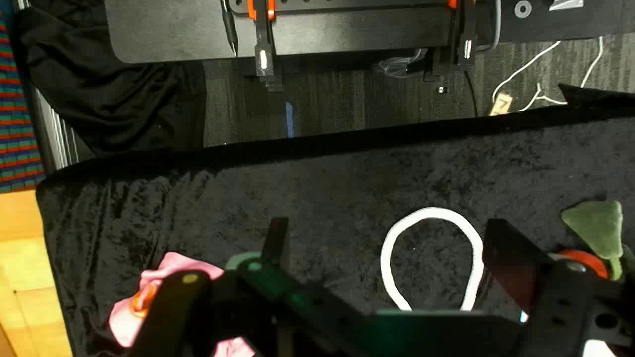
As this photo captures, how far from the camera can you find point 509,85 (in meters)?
1.441

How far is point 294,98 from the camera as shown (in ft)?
4.668

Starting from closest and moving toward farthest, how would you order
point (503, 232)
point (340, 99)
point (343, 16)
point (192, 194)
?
point (503, 232)
point (343, 16)
point (192, 194)
point (340, 99)

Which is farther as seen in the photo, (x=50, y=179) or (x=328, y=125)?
(x=328, y=125)

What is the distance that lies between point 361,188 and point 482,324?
40.8cm

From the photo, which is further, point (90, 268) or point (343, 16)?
point (90, 268)

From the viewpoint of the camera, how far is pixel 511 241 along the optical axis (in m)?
0.139

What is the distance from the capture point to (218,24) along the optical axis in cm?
45.7

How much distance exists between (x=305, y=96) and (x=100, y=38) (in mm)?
787

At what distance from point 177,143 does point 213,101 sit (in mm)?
221

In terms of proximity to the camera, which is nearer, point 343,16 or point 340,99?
point 343,16

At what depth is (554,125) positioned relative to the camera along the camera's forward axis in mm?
484

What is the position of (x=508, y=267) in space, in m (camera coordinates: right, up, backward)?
(0.073, -0.034, -0.140)

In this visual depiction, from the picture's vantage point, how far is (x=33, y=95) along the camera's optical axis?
1332 millimetres

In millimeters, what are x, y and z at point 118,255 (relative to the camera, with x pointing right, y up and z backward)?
(-284, -106, -515)

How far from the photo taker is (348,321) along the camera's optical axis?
3.30 inches

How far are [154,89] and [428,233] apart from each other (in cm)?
127.1

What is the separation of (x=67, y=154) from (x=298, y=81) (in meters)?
0.937

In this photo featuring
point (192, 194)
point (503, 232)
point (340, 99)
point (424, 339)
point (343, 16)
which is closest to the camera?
point (424, 339)

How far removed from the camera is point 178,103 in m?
1.422

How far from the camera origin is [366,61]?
1.399 meters

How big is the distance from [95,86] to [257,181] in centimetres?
125.2

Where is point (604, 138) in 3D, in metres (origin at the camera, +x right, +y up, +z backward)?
(0.378, 0.056, -0.483)
